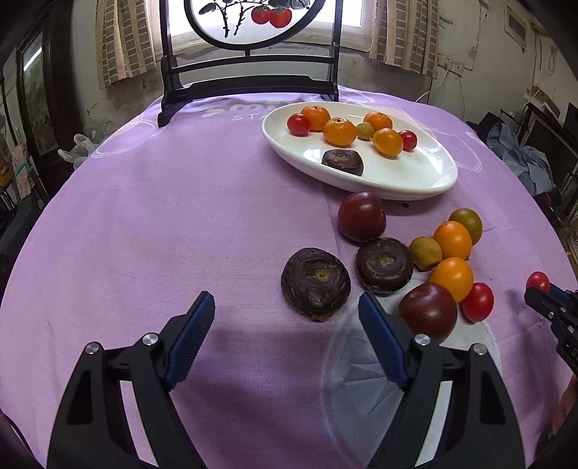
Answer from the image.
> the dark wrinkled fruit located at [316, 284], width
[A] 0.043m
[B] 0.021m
A
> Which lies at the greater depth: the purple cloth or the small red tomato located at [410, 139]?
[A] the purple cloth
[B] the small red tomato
B
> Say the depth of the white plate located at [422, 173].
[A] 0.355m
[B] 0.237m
B
